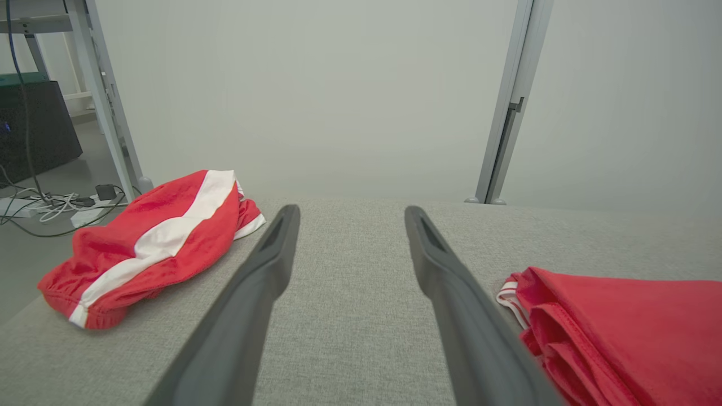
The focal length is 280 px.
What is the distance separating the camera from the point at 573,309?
18.9cm

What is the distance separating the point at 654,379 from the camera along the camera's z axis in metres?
0.152

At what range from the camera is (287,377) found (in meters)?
0.194

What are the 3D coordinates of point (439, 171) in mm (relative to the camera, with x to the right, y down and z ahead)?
(208, -64, 728)

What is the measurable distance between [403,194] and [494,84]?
1.116 feet

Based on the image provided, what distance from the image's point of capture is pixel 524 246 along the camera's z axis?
0.334 m

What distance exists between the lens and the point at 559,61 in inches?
23.28

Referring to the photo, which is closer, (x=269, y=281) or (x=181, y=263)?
(x=269, y=281)

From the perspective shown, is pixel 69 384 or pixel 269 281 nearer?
pixel 269 281

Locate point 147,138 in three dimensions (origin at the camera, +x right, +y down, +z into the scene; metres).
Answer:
(-0.608, -0.164, 0.772)

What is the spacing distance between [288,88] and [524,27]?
54.4cm

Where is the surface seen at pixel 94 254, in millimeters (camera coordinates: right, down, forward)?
(-252, 55, 252)

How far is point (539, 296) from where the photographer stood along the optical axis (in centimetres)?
21.2

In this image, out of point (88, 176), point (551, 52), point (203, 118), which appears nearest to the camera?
point (551, 52)

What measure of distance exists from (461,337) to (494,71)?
69.4 cm

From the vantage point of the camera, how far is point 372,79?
0.646m

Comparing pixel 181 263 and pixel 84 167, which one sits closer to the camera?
pixel 181 263

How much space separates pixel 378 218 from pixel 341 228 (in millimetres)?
58

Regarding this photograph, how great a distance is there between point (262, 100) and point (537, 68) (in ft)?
2.132

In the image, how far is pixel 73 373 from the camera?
19.1cm

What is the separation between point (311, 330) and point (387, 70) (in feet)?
1.908

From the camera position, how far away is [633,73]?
0.581m

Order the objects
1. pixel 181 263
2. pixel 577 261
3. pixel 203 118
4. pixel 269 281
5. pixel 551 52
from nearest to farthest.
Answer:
pixel 269 281 → pixel 181 263 → pixel 577 261 → pixel 551 52 → pixel 203 118
